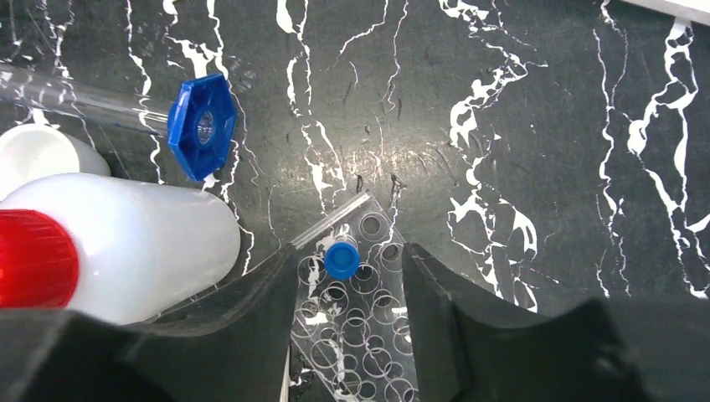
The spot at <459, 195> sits 21.6 centimeters from the camera.
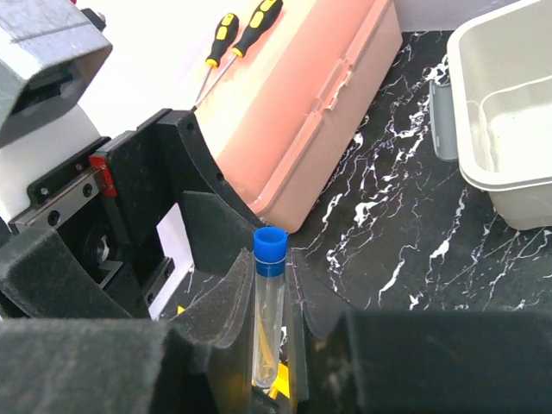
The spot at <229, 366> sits 6.0 centimeters from the camera.
